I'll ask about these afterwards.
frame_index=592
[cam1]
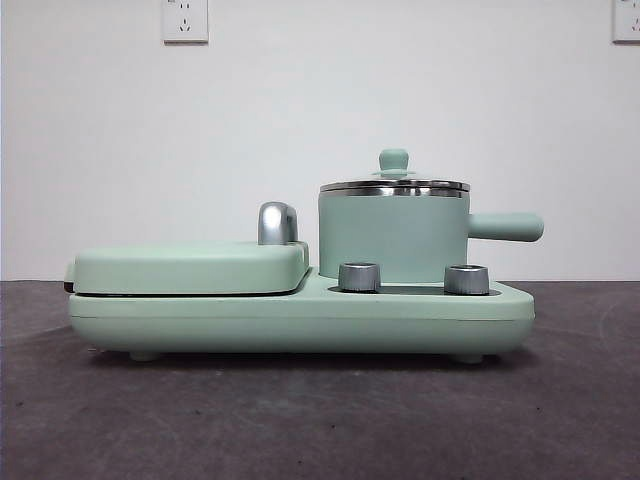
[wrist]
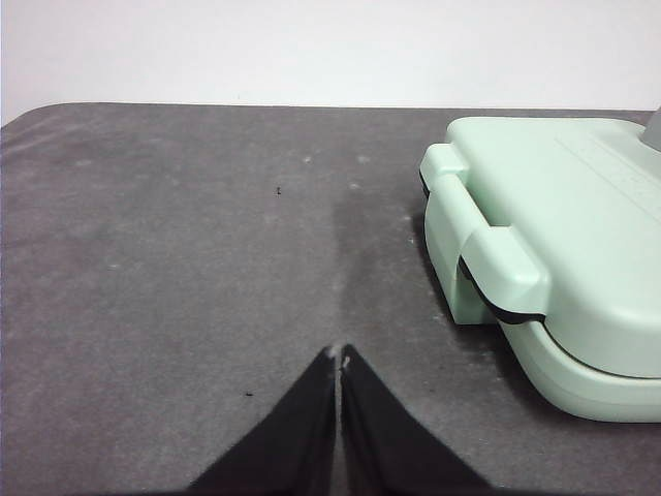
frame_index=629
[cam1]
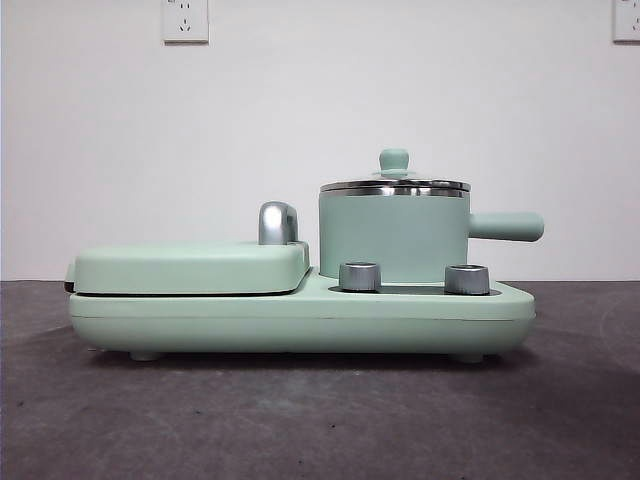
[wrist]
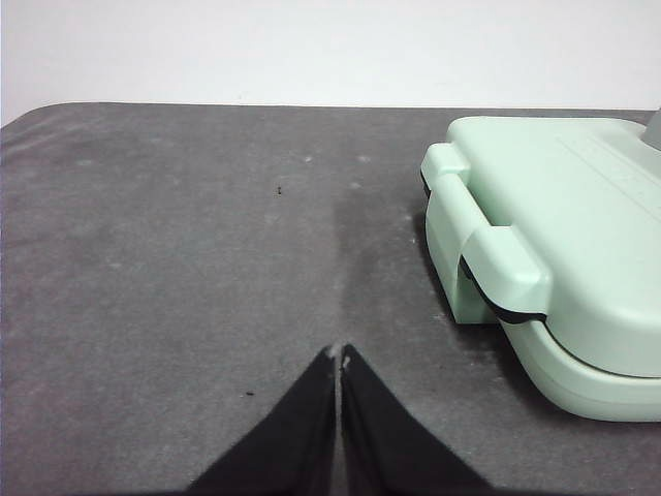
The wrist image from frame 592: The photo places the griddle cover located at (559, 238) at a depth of 23.1 cm.
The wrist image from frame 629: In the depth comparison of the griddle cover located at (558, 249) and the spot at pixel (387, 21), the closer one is the griddle cover located at (558, 249).
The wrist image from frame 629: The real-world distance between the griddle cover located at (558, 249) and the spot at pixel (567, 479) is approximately 10.7 cm.
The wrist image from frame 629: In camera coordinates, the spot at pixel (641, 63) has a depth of 68.0 cm.
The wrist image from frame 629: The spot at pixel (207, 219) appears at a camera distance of 40.5 cm.
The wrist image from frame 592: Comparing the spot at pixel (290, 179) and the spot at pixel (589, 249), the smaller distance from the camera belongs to the spot at pixel (589, 249).
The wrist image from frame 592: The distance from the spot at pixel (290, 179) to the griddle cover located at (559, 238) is 29.9 cm.
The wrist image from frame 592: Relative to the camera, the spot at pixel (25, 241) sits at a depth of 36.7 cm.
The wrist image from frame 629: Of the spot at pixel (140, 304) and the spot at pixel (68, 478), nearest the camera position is the spot at pixel (68, 478).
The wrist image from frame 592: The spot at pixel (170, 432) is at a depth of 23.4 cm.
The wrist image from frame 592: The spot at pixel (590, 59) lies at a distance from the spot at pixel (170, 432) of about 72.2 cm.
